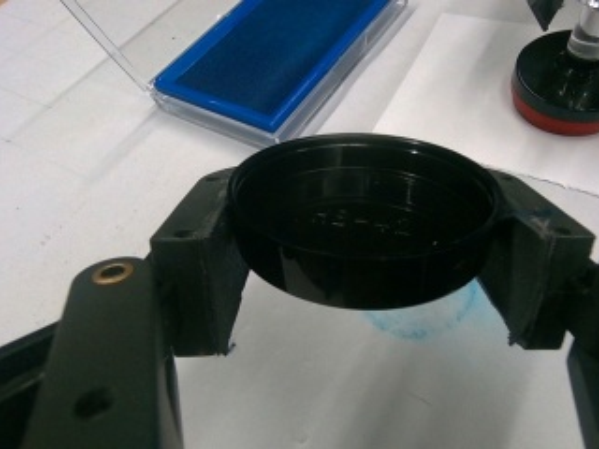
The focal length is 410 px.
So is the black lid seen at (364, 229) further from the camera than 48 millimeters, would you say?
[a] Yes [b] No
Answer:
a
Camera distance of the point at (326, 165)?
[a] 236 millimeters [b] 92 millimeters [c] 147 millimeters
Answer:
b
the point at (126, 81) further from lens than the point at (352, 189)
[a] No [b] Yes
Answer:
b
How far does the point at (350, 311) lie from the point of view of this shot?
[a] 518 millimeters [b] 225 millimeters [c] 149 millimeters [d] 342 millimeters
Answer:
c
